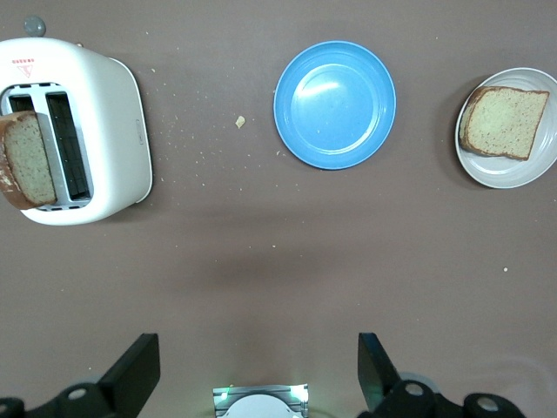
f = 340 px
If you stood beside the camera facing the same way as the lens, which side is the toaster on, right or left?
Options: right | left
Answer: left
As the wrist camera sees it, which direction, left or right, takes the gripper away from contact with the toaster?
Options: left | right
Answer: right
